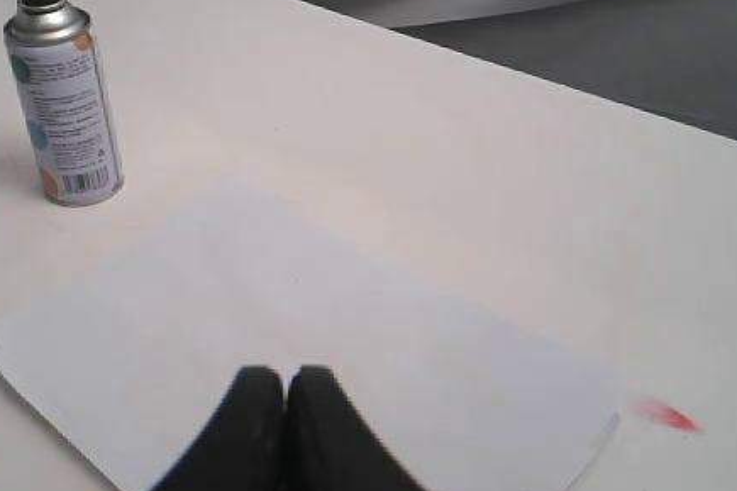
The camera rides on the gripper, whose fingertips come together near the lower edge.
> my fingertips and the paper at <490, 413>, less than 700 millimetres apart?
yes
